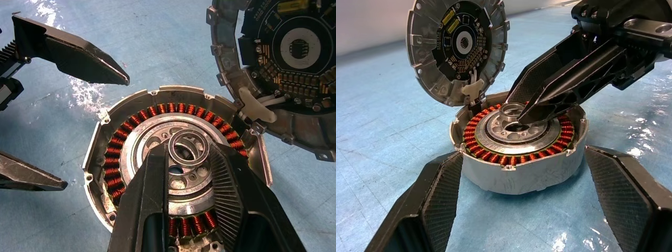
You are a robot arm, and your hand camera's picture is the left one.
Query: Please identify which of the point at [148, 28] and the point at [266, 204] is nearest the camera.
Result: point at [266, 204]
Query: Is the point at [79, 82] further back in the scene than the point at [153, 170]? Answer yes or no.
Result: Yes
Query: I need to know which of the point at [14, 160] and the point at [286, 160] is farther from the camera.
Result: point at [286, 160]
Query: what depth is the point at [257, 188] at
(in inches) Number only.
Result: 2.7
